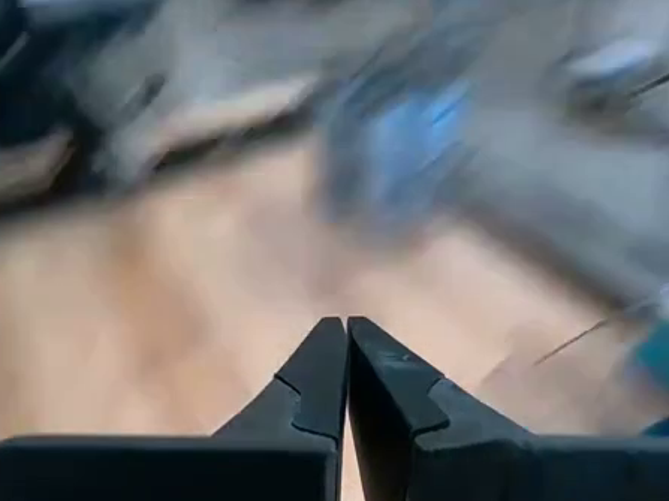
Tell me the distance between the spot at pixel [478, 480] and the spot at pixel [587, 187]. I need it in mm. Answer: 2331
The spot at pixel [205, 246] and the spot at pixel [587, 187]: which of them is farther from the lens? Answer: spot at pixel [587, 187]
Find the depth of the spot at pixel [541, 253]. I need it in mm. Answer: 539
